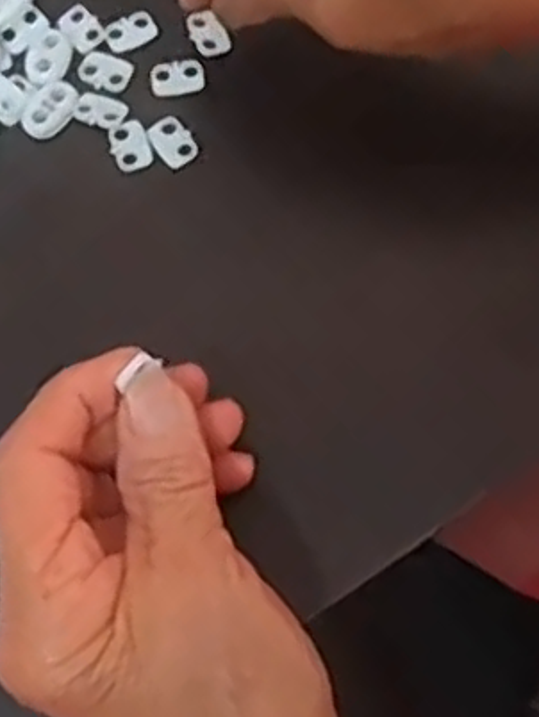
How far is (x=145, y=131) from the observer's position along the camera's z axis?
1.122ft

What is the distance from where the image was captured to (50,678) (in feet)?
0.77

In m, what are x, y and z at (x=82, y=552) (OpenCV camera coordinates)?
(-0.043, 0.044, 0.240)

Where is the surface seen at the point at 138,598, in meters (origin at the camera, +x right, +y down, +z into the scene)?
(-0.030, 0.053, 0.239)

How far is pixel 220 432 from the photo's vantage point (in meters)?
0.29

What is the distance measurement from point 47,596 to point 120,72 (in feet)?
0.63

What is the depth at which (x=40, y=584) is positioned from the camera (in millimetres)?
235

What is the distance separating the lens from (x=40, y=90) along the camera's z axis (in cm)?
34.3

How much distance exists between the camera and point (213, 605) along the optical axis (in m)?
0.24

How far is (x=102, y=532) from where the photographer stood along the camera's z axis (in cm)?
27.2

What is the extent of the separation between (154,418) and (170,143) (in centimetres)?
11.6

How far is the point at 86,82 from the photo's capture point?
0.35m

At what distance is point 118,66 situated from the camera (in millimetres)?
350

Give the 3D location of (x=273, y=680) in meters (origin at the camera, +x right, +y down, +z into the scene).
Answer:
(0.001, 0.073, 0.246)
